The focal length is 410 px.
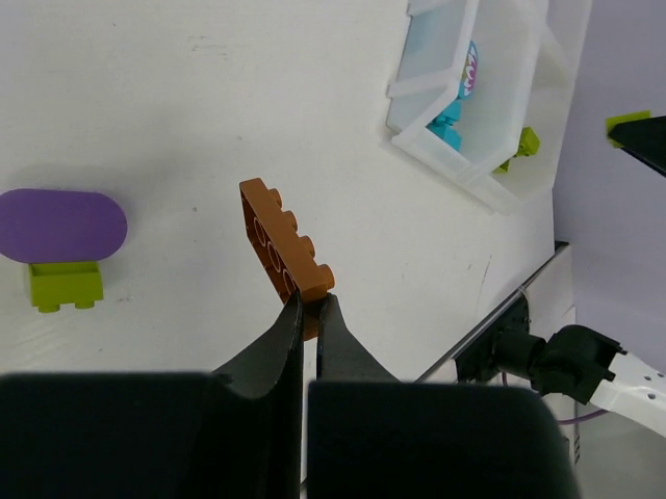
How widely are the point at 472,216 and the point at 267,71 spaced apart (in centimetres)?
33.3

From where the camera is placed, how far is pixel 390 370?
458 millimetres

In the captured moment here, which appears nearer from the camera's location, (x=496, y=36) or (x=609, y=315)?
(x=496, y=36)

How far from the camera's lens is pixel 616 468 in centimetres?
95.4

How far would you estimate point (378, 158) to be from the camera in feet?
1.325

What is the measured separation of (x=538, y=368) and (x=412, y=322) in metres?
0.185

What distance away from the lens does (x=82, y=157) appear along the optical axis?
24.1 centimetres

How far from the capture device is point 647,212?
0.633 m

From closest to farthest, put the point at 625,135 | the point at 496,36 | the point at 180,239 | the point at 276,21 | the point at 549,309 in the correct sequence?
the point at 180,239
the point at 276,21
the point at 625,135
the point at 496,36
the point at 549,309

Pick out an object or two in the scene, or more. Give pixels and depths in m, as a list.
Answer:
- flat orange lego plate (282, 251): 0.148 m
- lime brick (63, 286): 0.206 m

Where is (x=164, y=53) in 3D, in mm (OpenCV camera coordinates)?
(-109, -130, 264)

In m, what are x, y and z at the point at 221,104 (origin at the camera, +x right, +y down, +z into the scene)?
(-0.080, -0.107, 0.293)

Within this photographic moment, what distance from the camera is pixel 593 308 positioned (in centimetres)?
76.5

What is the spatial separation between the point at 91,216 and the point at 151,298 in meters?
0.077

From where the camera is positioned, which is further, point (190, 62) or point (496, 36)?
point (496, 36)

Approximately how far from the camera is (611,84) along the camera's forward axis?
0.598 meters

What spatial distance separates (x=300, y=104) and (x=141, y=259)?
175 millimetres

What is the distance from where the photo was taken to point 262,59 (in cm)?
31.0
